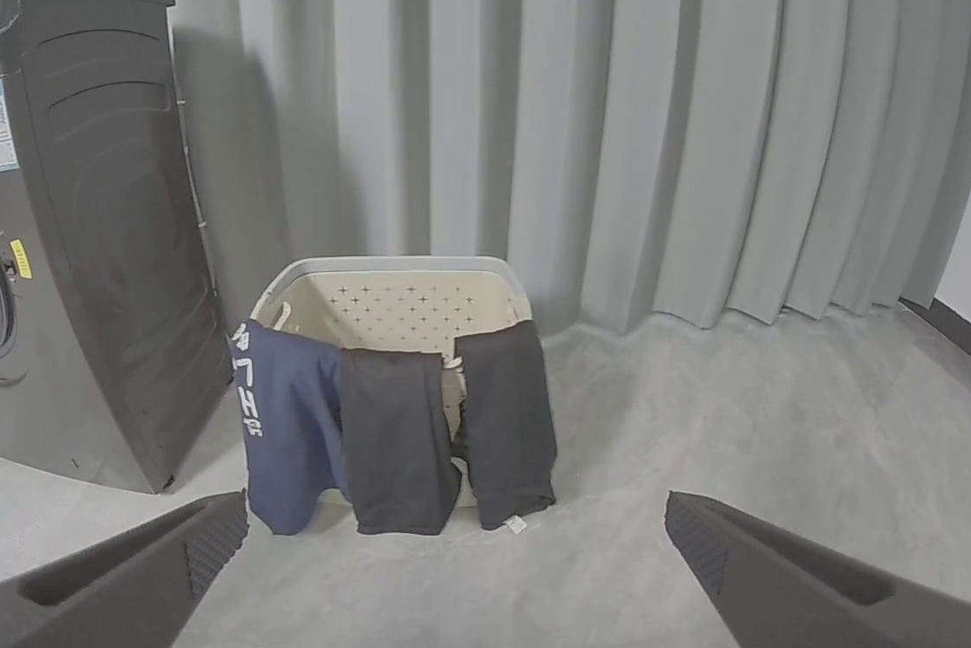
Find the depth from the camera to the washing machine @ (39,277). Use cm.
Approx. 48.9 cm.
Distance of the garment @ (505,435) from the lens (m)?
Approx. 0.569 m.
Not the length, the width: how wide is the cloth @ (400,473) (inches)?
Approx. 5.3 in.
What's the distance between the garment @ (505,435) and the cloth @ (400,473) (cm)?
Approx. 14.5 cm.
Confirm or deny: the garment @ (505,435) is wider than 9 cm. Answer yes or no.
Yes.
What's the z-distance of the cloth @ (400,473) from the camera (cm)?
Approx. 55.4 cm.
